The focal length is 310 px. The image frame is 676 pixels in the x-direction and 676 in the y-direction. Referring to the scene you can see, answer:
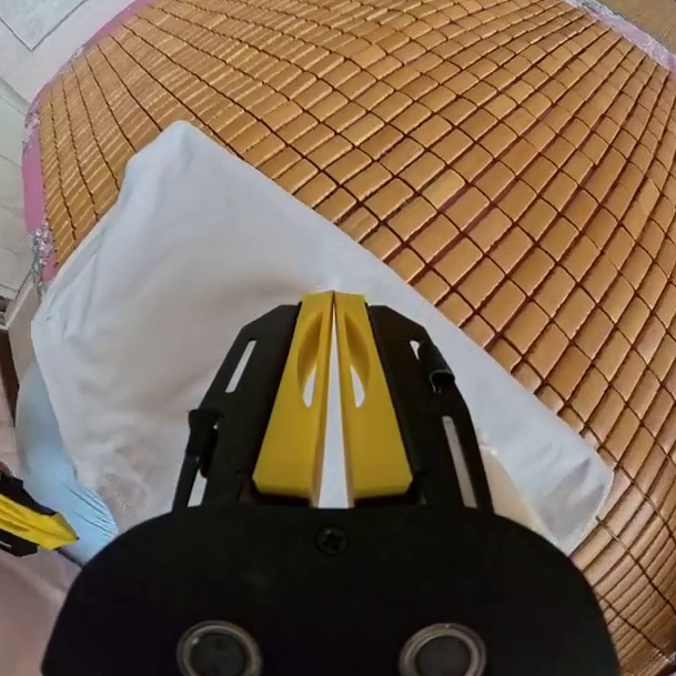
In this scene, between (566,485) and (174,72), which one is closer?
(566,485)

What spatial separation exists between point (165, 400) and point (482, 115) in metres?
0.363

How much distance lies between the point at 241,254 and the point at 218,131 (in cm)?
15.5

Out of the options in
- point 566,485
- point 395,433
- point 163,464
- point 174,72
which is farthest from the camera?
point 174,72

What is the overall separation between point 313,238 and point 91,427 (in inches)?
10.65

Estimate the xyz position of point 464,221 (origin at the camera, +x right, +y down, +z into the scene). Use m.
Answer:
(0.097, -0.086, 0.214)

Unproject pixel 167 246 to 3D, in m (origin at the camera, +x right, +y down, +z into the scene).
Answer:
(-0.144, -0.073, 0.230)

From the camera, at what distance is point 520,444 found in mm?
172

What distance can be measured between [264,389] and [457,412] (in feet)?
0.162

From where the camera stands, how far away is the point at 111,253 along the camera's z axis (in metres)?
0.244

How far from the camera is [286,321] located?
0.100 meters

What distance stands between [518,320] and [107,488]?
1.228 ft

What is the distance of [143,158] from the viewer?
0.744 feet

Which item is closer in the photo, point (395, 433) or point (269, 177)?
point (395, 433)

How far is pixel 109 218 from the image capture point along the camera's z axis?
249 mm

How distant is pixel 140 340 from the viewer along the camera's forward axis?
0.754 feet

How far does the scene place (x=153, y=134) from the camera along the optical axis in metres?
0.269

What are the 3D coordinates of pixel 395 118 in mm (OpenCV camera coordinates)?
(53, -193, 230)

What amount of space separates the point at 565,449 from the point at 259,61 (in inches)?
18.70

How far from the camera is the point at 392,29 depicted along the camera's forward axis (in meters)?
0.240

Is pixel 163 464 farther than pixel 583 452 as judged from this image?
Yes

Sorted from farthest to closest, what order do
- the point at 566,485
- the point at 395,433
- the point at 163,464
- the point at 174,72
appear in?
the point at 174,72 > the point at 163,464 > the point at 566,485 > the point at 395,433

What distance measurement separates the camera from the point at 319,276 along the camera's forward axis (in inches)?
7.94
